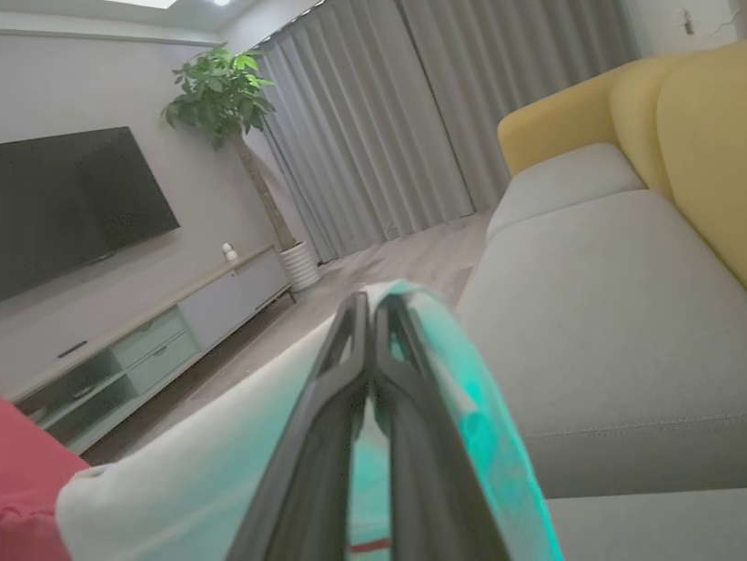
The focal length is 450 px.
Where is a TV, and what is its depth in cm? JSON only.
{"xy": [44, 202], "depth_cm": 238.2}
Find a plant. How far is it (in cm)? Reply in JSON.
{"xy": [222, 107], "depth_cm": 348.6}
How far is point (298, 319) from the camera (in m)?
3.064
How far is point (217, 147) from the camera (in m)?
3.737
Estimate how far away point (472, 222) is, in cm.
362.0
